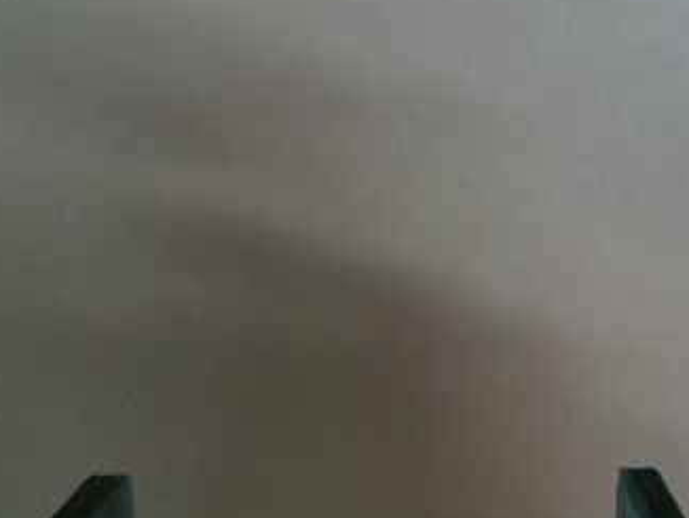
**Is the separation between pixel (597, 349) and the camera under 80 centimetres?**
yes

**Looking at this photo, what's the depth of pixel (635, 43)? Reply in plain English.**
From the lens, pixel (635, 43) is about 29.6 centimetres away.

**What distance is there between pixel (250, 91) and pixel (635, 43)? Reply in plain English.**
From pixel (250, 91) to pixel (635, 43) it is 14.9 centimetres.

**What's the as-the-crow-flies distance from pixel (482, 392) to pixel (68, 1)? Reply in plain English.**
In the real scene, pixel (482, 392) and pixel (68, 1) are separated by 22.5 centimetres, point to point.

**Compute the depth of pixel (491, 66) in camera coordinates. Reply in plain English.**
From the lens, pixel (491, 66) is about 30.5 centimetres away.

